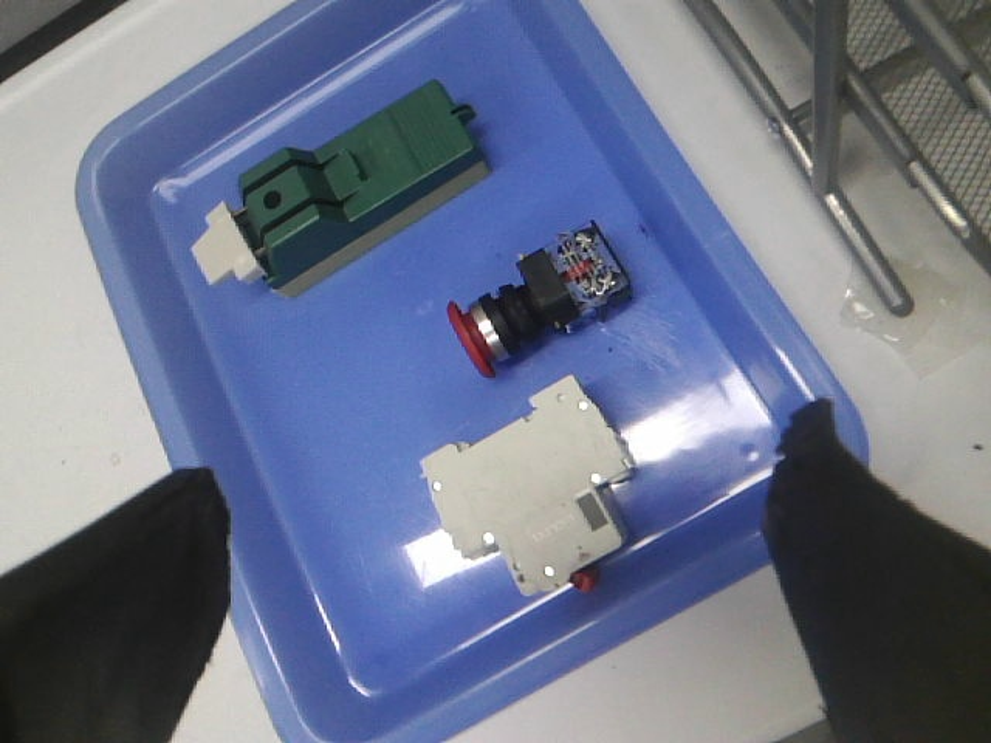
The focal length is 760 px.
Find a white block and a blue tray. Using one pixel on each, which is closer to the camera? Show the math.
White block: at (527, 503), depth ≈ 29.4 cm
Blue tray: at (141, 184), depth ≈ 40.1 cm
Depths: 29.4 < 40.1
Answer: white block
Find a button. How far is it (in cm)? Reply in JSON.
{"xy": [534, 305], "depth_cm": 31.7}
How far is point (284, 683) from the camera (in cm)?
31.5
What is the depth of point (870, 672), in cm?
7.9
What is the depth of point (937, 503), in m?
0.29
